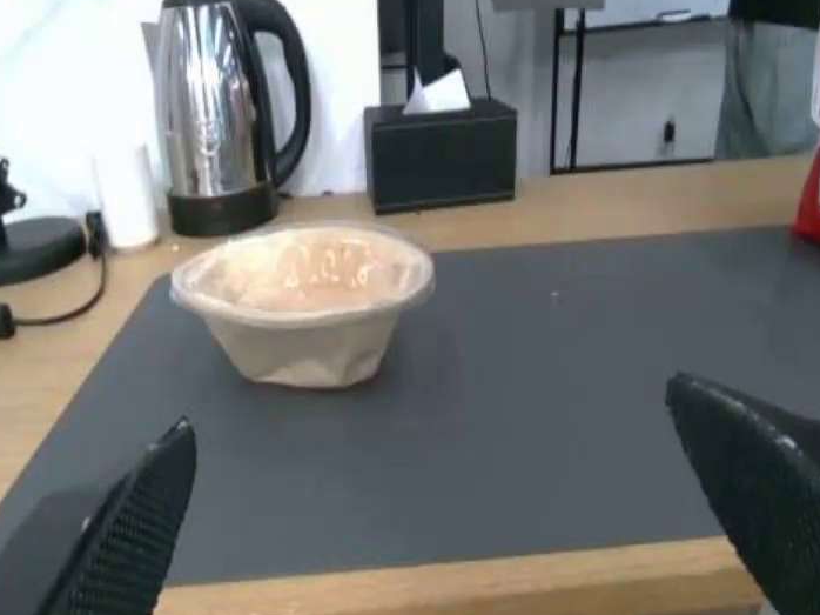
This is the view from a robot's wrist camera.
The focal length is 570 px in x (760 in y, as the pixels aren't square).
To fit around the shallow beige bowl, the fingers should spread 16.2 cm.
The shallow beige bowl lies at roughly 48.7 cm from the camera.
